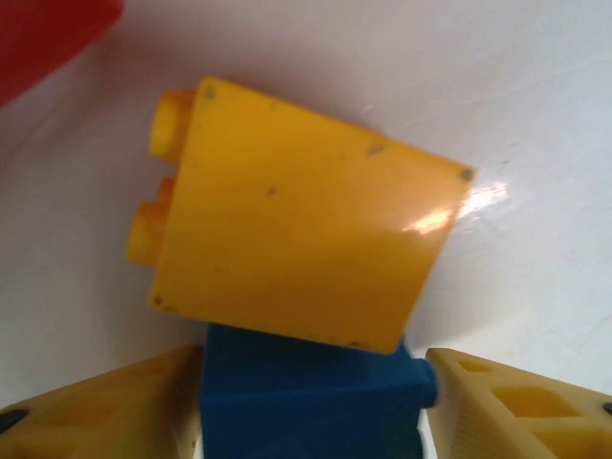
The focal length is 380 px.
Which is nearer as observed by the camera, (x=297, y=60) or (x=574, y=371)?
(x=297, y=60)

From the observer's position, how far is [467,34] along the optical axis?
2.97 inches

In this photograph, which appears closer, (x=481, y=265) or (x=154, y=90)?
(x=154, y=90)

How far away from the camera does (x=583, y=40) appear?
80 mm

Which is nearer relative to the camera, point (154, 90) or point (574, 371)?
point (154, 90)

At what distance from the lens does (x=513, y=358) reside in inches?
4.25

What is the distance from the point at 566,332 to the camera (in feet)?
0.354

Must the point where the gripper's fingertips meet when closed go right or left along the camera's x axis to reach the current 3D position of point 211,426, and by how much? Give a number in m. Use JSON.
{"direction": "left", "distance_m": 0.017}

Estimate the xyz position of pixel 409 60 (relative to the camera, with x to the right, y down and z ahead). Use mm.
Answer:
(21, -34, 75)

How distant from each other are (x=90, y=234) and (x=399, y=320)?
0.063 meters

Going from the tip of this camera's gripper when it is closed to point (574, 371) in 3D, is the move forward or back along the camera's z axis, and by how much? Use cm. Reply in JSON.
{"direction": "forward", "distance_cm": 2.1}

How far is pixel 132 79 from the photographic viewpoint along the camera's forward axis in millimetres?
69

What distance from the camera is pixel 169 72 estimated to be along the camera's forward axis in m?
0.069

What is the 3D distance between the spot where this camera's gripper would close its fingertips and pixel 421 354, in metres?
0.031

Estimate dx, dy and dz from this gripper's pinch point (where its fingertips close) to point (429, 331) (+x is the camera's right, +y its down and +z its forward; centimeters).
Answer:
(3.1, -0.8, 0.6)

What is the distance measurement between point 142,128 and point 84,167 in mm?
14

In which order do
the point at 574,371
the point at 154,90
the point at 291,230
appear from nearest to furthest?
1. the point at 291,230
2. the point at 154,90
3. the point at 574,371

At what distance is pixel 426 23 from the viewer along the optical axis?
0.074m

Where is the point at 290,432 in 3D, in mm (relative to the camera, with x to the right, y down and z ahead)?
(-3, 33, 61)

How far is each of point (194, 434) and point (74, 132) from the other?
0.233ft

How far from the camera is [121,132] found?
0.234 ft

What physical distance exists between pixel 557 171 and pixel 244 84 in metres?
0.076

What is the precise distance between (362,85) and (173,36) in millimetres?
37

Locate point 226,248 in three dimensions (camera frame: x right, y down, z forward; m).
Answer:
(-0.011, 0.003, 0.050)

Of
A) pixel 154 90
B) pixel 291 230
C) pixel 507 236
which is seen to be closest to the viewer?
pixel 291 230

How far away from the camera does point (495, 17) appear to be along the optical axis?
7.5 centimetres
